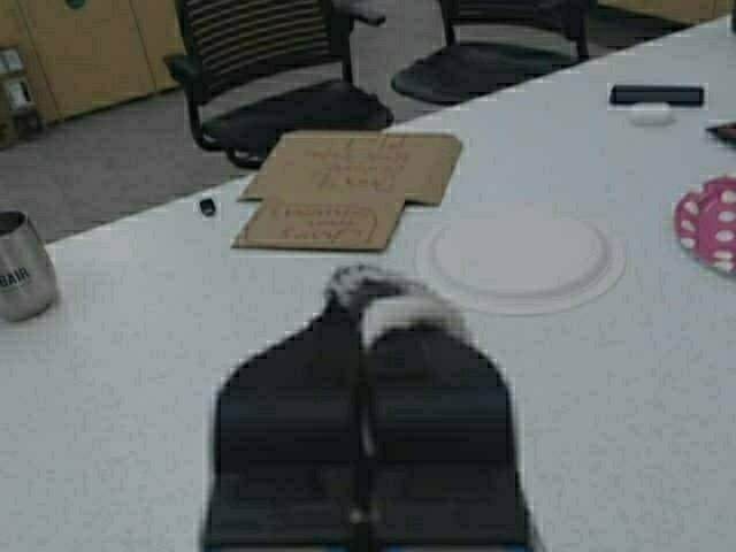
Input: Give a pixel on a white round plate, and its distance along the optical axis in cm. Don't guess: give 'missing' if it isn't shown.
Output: (520, 259), 73.4 centimeters
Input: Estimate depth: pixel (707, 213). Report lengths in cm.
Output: It's 75.5 centimeters away.
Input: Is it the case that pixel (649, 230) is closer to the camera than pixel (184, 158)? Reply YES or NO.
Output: YES
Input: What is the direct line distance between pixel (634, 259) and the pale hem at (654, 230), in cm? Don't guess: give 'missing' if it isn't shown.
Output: missing
